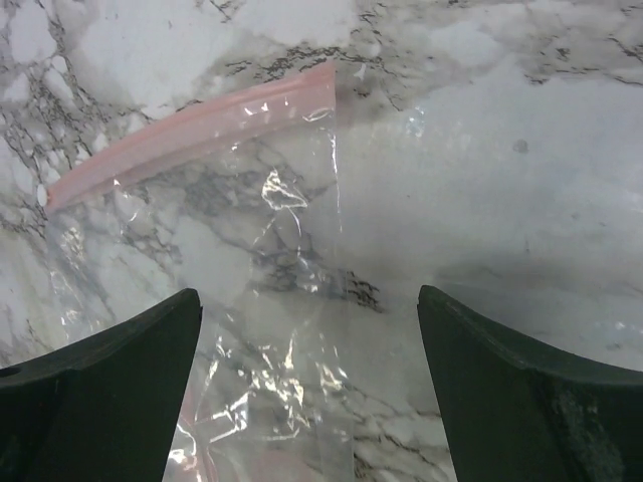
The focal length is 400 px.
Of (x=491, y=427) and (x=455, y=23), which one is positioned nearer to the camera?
(x=491, y=427)

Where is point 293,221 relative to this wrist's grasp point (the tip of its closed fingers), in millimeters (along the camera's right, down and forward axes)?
(-8, -30, 33)

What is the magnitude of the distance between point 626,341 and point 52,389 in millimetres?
155

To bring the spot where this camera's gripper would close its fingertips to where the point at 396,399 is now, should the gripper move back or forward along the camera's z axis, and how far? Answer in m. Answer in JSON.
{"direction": "forward", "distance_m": 0.023}

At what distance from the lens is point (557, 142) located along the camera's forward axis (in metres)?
0.125

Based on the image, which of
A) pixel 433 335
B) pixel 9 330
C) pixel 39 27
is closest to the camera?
pixel 433 335

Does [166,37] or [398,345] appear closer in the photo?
[398,345]

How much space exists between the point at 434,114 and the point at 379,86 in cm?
2.4

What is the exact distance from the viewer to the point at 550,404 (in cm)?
6.2

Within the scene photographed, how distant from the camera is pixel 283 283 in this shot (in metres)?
0.192

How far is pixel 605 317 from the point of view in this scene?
127 mm

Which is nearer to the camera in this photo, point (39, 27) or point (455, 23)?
point (455, 23)

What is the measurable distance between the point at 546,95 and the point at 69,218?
29.7cm

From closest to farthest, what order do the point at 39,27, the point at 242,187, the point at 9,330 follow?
the point at 242,187, the point at 39,27, the point at 9,330

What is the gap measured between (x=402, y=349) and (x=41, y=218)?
0.291 metres

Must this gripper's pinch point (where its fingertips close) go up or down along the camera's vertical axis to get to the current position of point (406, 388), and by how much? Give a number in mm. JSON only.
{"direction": "down", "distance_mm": 43}

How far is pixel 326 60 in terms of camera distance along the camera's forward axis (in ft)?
0.522

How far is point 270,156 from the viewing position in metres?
0.181

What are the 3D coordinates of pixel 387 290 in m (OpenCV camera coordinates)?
(0.026, 0.020, 0.165)

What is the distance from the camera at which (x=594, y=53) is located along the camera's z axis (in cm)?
11.6

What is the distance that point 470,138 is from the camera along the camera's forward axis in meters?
0.137

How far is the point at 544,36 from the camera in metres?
0.121

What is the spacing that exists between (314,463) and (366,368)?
2.69 inches

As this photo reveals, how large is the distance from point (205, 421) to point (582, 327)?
213 mm

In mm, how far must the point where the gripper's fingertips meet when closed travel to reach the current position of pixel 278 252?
46

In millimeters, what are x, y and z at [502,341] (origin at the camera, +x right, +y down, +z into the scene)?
(41, 23, 89)

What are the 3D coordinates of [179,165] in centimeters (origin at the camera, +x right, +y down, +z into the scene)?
(-7.8, -4.2, 21.3)
